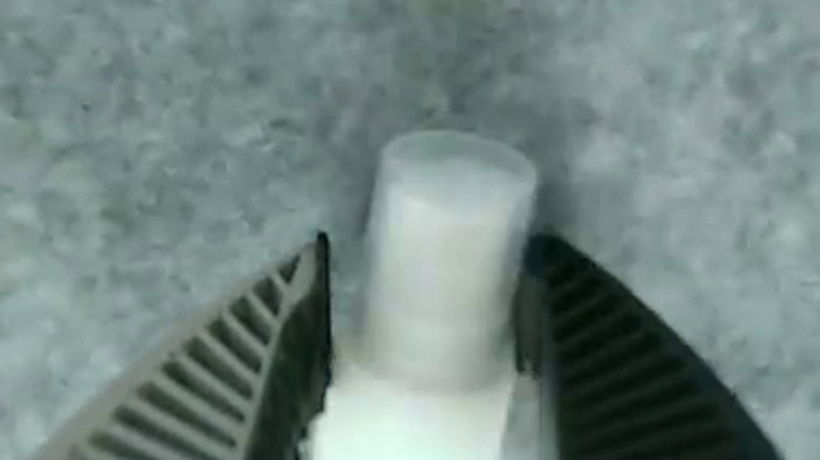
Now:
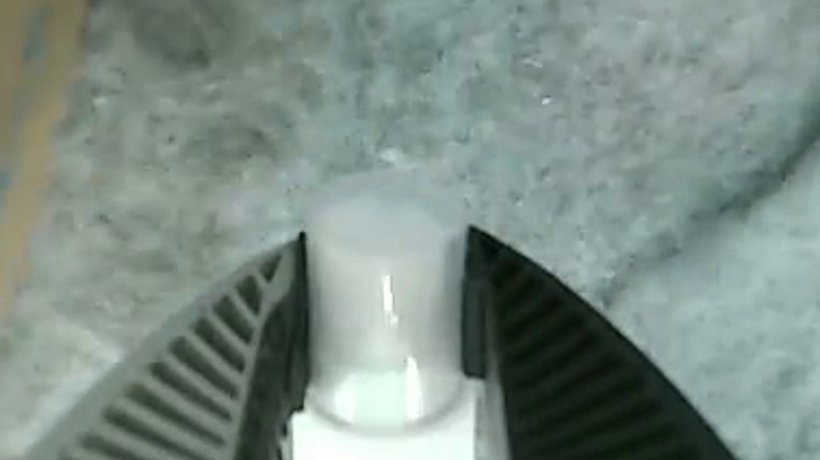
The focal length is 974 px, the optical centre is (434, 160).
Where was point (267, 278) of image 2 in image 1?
on the gripper
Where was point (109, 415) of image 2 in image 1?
on the gripper
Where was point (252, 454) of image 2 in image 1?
on the gripper
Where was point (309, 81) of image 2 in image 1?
out of view
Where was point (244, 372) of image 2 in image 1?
on the gripper
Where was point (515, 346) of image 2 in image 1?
on the gripper
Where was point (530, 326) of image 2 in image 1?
on the gripper
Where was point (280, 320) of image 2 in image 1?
on the gripper
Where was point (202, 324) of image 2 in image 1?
on the gripper
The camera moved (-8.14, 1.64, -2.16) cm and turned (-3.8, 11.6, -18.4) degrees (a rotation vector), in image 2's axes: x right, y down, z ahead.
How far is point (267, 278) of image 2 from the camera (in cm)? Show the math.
Match in image 1: it moves with the camera, so can't triangulate
Estimated depth: about 11.6 cm
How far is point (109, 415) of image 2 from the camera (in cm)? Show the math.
Match in image 1: it moves with the camera, so can't triangulate
Estimated depth: about 9.5 cm
